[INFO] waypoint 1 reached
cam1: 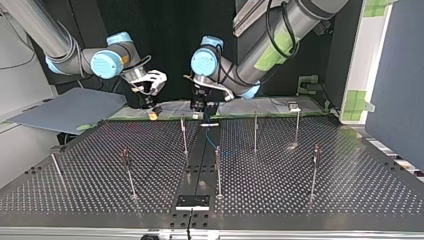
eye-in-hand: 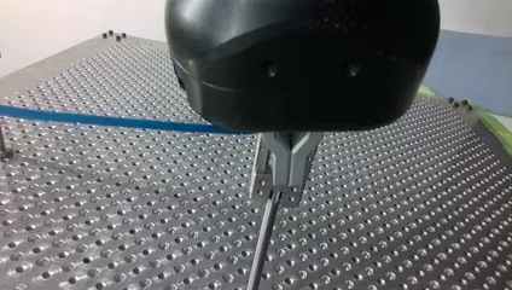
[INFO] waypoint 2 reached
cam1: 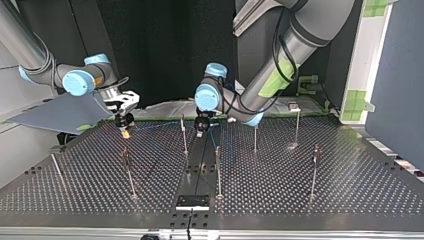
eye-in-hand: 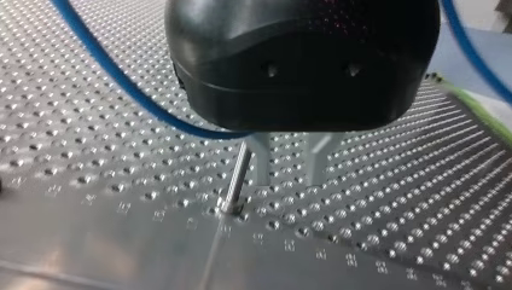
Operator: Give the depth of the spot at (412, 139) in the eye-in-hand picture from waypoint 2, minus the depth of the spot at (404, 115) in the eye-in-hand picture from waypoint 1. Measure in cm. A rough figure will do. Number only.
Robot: -24
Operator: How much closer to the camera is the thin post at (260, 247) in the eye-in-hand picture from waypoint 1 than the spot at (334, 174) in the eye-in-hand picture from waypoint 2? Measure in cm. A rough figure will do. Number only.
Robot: 7
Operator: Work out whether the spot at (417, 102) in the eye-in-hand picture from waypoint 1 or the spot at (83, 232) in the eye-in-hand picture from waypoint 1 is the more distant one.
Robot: spot at (417, 102) in the eye-in-hand picture from waypoint 1
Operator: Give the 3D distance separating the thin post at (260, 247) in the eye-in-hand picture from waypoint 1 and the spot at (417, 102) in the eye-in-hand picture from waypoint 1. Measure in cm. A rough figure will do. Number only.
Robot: 64
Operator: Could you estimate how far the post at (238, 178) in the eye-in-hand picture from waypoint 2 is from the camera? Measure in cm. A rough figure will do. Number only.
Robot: 23
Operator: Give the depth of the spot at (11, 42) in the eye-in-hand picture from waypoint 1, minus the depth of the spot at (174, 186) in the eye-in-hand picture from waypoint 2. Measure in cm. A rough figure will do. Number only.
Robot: 112
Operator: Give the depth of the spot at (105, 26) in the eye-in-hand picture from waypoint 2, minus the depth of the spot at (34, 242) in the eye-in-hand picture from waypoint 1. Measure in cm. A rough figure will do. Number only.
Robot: 18
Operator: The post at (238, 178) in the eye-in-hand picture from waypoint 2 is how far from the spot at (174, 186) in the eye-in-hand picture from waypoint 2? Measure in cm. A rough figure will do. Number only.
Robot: 5
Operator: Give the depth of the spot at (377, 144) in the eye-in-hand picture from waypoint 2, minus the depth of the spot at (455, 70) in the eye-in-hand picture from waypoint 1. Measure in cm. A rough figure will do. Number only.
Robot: -60
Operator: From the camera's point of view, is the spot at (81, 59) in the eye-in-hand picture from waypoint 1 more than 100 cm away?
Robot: no
